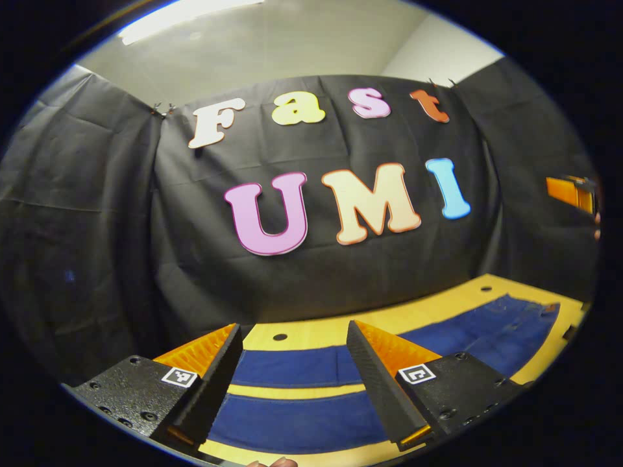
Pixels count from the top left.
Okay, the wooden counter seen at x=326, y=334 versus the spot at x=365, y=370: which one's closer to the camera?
spot at x=365, y=370
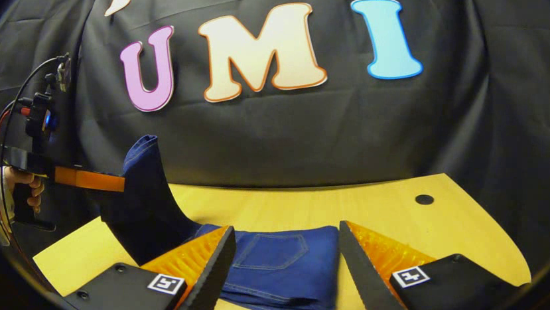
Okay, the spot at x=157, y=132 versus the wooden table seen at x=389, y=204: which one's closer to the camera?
wooden table seen at x=389, y=204
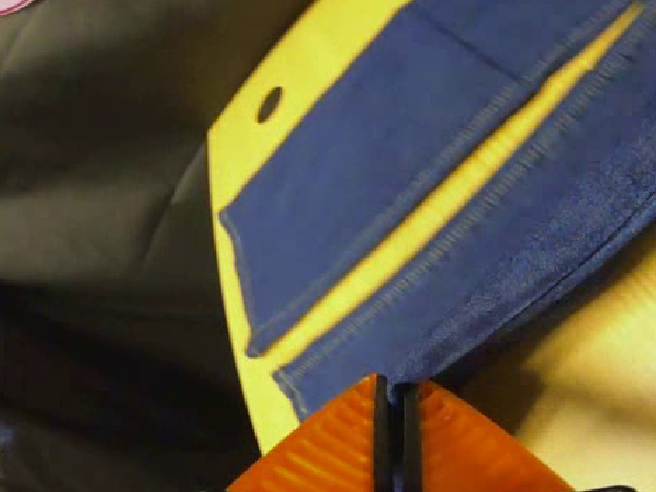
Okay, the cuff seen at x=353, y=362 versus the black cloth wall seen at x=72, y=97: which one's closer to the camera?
cuff
